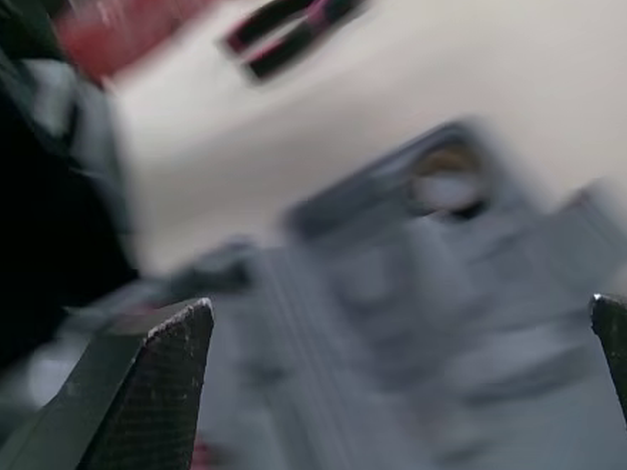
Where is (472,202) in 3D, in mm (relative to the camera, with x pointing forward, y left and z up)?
(274, -79, 16)

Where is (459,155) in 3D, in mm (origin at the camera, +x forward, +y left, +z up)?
(290, -77, 41)

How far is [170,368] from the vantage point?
0.08 meters

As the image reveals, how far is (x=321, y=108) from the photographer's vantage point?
1.215 feet

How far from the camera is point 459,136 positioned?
0.29m

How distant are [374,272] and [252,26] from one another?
9.47 inches

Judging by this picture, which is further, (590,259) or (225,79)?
(225,79)

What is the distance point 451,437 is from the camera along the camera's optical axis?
0.22 metres

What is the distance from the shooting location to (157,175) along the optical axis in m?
0.40

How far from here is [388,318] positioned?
0.865ft

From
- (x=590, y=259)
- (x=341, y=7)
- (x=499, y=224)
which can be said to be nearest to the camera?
(x=590, y=259)

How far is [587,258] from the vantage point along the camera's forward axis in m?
0.23

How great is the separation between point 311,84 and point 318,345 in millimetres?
199

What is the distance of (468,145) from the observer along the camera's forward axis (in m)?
0.29

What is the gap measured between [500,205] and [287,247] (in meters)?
0.11

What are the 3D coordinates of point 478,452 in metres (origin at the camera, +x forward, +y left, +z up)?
(0.215, -0.066, -0.087)

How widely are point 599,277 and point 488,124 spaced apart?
0.12m

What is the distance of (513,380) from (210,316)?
0.16m

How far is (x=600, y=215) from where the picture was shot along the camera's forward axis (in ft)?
0.74

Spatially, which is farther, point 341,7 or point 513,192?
point 341,7

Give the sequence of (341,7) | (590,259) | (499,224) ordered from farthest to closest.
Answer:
(341,7) > (499,224) > (590,259)

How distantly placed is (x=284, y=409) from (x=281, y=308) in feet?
0.16
